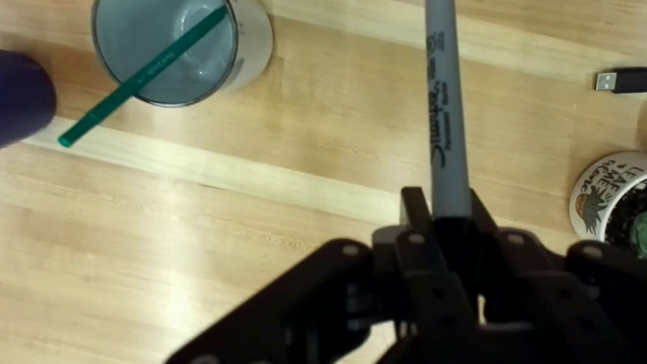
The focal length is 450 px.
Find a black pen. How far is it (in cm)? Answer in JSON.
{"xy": [447, 96], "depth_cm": 16.6}
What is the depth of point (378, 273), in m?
0.120
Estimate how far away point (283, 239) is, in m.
0.355
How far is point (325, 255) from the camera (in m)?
0.117
